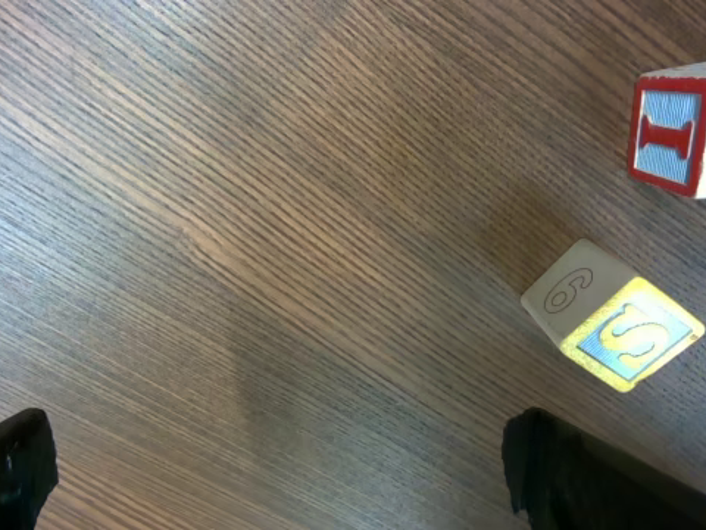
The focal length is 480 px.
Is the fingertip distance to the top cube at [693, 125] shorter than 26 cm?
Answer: yes
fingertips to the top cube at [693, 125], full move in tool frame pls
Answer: 10.2 cm to the right, 5.2 cm up, 5.0 cm forward
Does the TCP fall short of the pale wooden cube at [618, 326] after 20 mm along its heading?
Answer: yes
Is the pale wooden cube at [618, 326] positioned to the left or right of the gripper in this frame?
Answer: right
